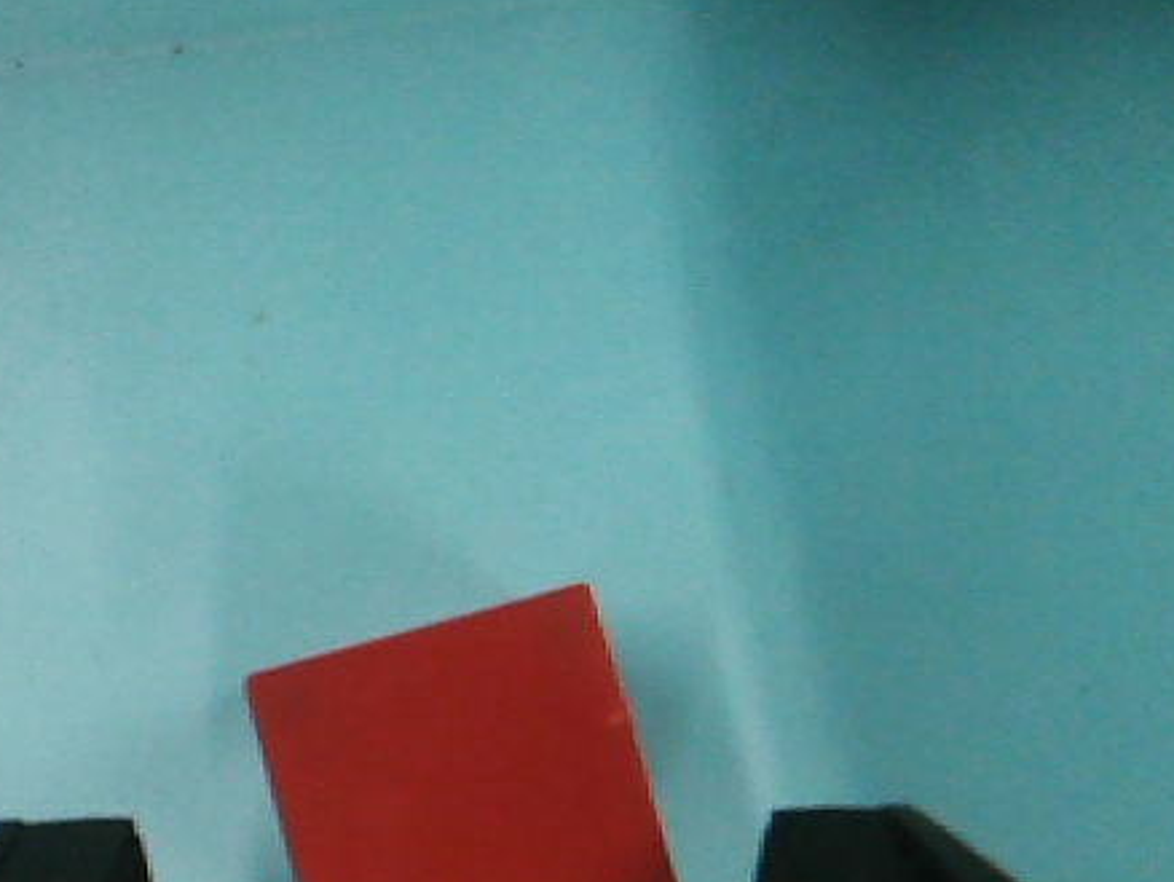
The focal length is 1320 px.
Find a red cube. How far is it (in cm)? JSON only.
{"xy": [459, 770], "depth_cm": 13.1}
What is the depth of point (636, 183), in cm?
18.0
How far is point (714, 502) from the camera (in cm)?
17.6
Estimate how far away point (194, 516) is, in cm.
16.8
